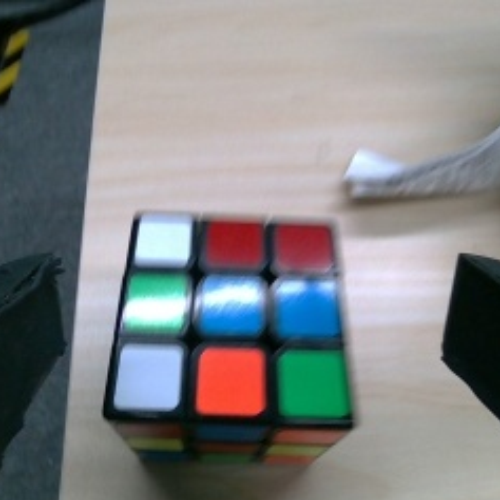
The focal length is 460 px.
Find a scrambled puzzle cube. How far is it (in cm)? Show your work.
Location: (228, 393)
Endpoints: (114, 336), (341, 340)
Size in pixels = √((341 − 114)² + (340 − 336)²) = 227 px
Real size ≈ 5.4 cm
Depth = focal length × real size / size in pixels = 460 × 5.4 / 227 = 10.9 cm
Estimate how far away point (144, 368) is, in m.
0.106
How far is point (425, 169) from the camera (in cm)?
20.1
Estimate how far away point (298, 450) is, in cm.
12.1
